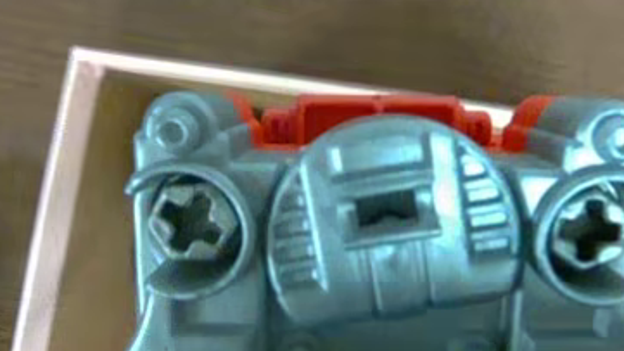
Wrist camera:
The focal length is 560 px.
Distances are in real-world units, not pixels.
Straight-line distance, pixel (147, 168) to pixel (37, 49): 29.7cm.
The camera's distance to pixel (108, 184) comes out to 21.7cm.
Relative to the camera, pixel (37, 49) sits at a depth of 32.8cm.
The range from the camera to pixel (147, 168) is 7.3cm.
Of pixel (102, 146) and pixel (429, 296), the one farther from the camera is pixel (102, 146).
The camera sees pixel (422, 312) at a depth of 6.9cm.
Between pixel (429, 296) and pixel (108, 184), the distance is 17.5cm.
